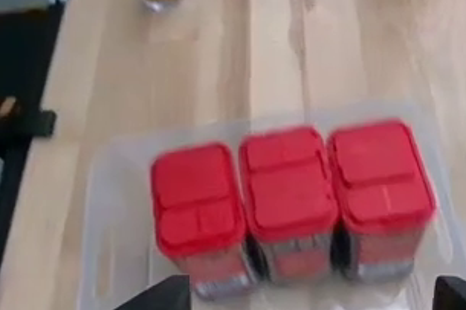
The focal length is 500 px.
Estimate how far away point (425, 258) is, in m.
0.323
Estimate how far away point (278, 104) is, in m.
0.396
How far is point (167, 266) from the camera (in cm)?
34.4
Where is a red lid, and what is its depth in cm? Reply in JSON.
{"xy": [199, 219], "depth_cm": 25.9}
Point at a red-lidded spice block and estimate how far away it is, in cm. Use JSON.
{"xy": [387, 199], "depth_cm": 25.1}
